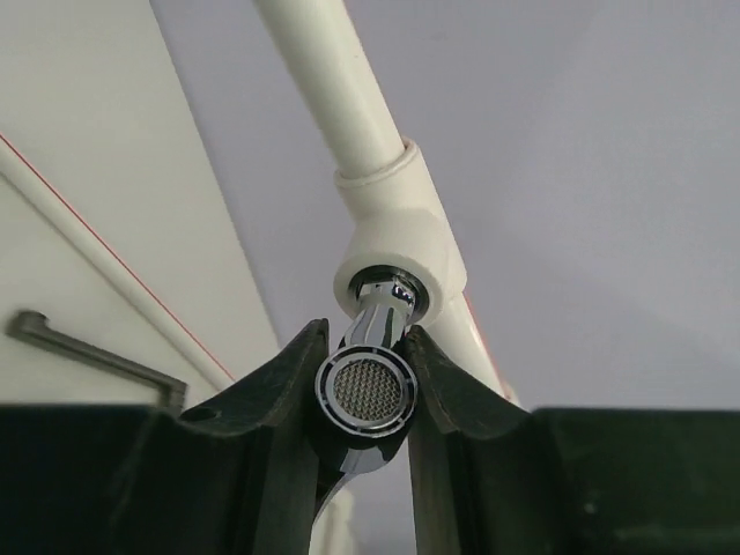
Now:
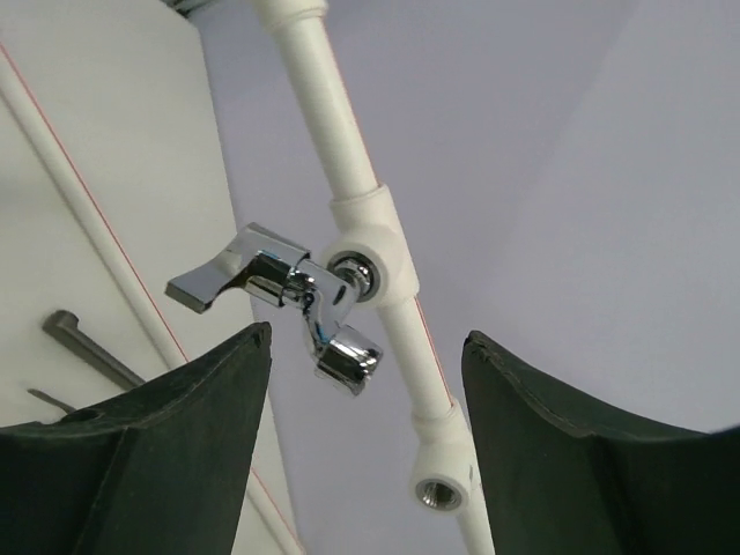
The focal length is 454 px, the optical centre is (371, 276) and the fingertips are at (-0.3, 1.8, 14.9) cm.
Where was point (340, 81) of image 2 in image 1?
[343, 11]
